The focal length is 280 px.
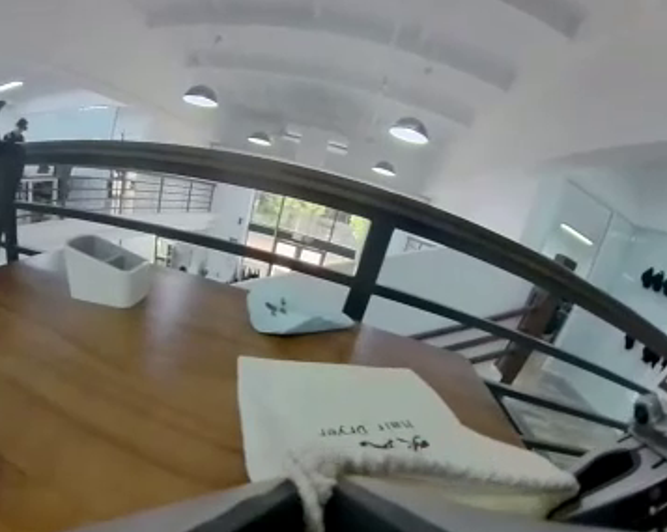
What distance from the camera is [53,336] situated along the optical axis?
0.245 m

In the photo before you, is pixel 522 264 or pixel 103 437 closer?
pixel 103 437

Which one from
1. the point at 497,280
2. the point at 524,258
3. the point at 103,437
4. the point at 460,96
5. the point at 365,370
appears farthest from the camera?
the point at 460,96

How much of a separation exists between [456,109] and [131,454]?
5.664m

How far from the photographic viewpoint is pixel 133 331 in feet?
1.038

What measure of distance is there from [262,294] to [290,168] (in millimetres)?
356

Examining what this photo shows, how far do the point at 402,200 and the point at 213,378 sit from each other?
1.816 feet

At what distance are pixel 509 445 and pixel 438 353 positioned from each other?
0.257 meters

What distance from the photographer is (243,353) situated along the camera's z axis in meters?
0.347

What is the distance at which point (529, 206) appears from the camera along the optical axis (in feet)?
9.921

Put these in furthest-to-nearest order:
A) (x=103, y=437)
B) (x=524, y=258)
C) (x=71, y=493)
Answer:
(x=524, y=258), (x=103, y=437), (x=71, y=493)

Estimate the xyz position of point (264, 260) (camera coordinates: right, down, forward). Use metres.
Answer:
(-0.181, -0.019, 0.743)

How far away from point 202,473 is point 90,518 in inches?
3.40

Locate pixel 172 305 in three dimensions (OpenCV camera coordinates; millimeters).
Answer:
(-267, 55, 426)

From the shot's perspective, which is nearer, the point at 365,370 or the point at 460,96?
the point at 365,370

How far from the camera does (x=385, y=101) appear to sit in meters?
4.829

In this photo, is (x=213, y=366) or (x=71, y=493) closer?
(x=71, y=493)

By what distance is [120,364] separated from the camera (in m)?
0.245

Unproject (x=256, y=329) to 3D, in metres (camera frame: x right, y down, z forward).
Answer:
(-0.119, 0.096, 0.420)

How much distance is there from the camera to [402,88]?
175.84 inches

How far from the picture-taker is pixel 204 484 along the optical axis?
0.149m

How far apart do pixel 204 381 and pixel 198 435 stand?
7.9cm

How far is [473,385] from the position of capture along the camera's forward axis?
45.0cm
